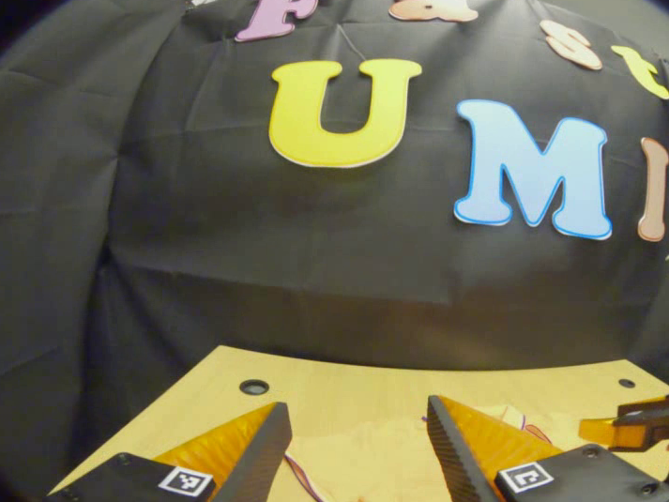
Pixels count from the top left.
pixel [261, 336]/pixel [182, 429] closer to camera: pixel [182, 429]
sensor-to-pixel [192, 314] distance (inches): 27.8
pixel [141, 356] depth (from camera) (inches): 29.4
